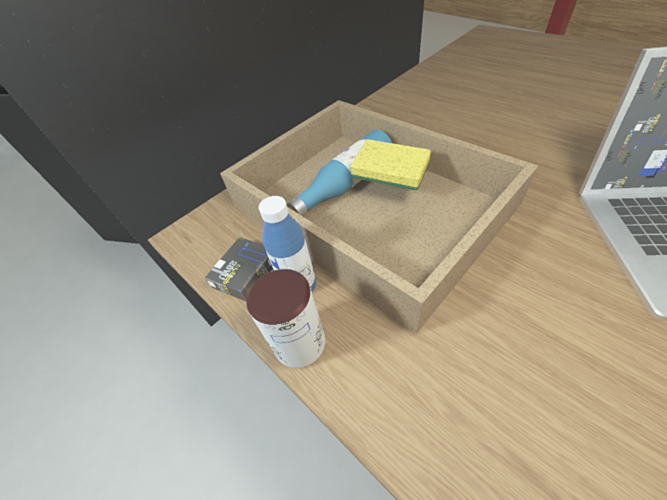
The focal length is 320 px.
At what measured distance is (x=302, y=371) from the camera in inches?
15.55

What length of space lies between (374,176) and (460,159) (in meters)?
0.154

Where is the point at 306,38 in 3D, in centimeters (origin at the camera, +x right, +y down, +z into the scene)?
(-7.3, -57.0, 87.4)

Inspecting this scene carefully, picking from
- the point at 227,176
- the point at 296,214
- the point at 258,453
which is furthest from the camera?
the point at 258,453

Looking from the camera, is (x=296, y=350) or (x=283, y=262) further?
(x=283, y=262)

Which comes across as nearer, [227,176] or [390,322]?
[390,322]

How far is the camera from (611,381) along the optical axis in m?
0.351

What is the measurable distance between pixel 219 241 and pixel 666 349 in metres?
0.613

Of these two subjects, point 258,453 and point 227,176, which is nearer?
point 227,176

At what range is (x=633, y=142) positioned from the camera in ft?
1.497

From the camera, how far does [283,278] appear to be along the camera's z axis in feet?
1.101

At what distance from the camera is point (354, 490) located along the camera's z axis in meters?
0.802

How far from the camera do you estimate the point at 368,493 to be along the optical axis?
2.607ft

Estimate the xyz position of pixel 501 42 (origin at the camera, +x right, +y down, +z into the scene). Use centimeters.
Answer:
(49.7, -61.5, 96.0)

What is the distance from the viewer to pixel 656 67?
397 mm

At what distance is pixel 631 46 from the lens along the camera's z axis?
0.850 m

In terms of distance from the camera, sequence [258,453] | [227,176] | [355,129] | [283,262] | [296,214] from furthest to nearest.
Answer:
[258,453]
[355,129]
[227,176]
[296,214]
[283,262]

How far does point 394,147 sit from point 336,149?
18.5 centimetres

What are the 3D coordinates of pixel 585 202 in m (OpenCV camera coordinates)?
(0.393, -0.073, 0.506)

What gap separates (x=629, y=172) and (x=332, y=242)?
46.0 cm

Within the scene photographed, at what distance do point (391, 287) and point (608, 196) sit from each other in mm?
404

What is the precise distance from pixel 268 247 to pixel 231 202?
27.8cm

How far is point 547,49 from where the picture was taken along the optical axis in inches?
35.16
